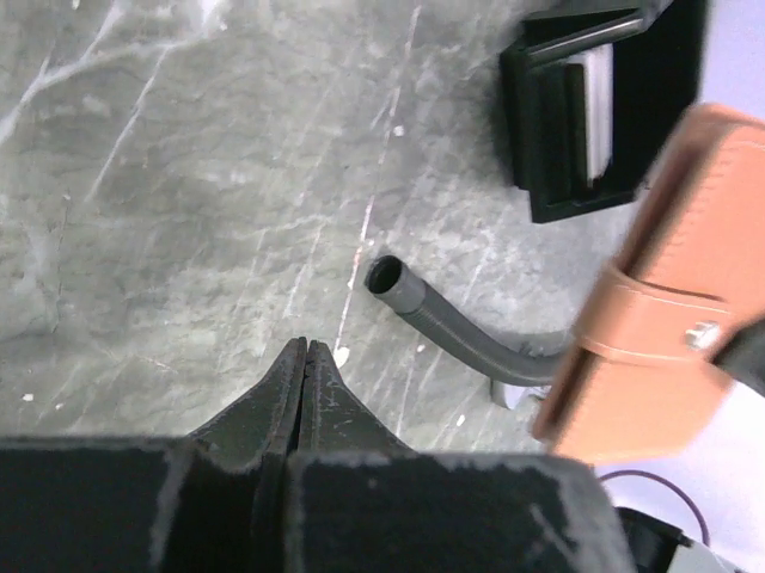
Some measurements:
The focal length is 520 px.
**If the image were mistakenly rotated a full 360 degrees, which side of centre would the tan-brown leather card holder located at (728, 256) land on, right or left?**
Right.

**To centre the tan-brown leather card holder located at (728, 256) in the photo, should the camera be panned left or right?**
Right.

